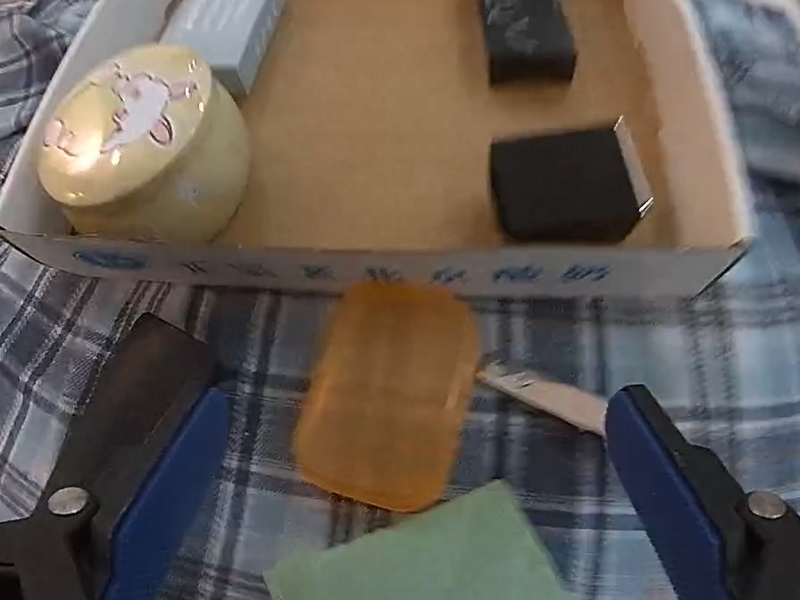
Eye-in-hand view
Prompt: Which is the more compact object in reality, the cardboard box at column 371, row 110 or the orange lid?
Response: orange lid

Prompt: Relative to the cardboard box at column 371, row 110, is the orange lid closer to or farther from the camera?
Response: closer

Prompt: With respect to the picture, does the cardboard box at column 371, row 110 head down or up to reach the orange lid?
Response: down

